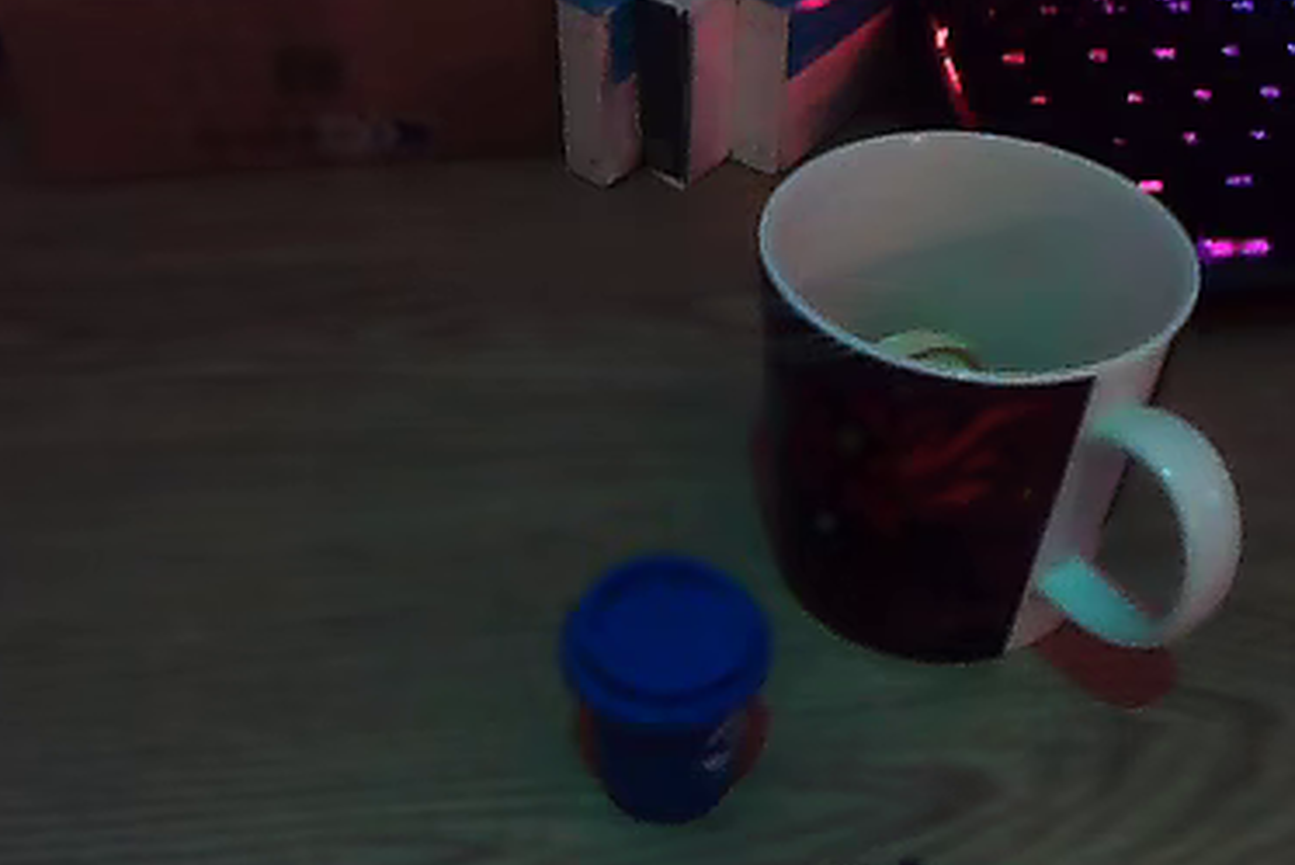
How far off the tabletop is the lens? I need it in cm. 24.2 cm.
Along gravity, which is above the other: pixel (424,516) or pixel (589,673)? Pixel (589,673).
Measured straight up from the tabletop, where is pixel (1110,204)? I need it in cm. 7.4 cm.
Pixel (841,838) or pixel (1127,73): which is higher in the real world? Pixel (1127,73).
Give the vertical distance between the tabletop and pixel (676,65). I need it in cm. 3.5 cm.
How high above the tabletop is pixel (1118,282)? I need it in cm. 6.3 cm.
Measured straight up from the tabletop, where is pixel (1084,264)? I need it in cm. 6.1 cm.
